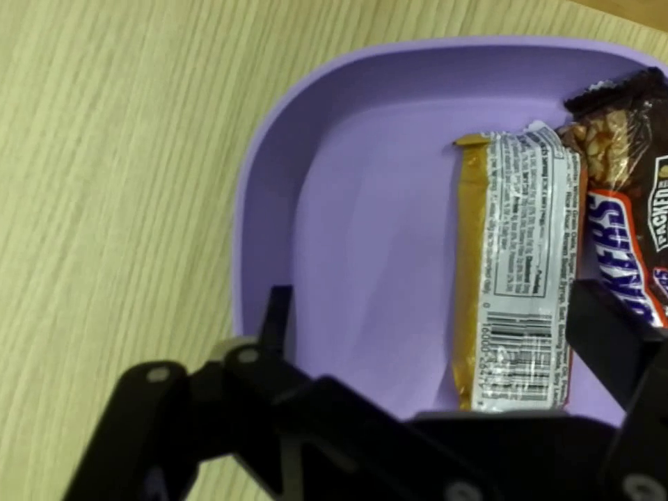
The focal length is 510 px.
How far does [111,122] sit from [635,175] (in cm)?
20.6

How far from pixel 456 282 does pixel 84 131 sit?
0.551 ft

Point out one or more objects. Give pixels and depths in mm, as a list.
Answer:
- purple tray [374, 202]: 213 mm
- brown-wrapped bar [634, 202]: 185 mm

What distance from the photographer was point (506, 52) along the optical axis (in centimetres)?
19.4

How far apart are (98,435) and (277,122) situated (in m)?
0.133

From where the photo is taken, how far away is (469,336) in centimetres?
19.8

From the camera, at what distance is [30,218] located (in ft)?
0.714

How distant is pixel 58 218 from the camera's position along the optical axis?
0.217 m

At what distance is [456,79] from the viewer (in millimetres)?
205

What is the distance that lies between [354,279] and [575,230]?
0.087 metres

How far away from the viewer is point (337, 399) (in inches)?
3.65

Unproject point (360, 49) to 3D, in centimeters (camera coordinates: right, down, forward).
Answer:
(1.0, -7.6, 19.3)

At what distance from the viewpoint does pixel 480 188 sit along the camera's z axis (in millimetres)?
194

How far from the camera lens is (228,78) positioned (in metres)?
0.213

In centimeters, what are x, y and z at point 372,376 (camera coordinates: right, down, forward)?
(1.6, 5.3, 21.7)
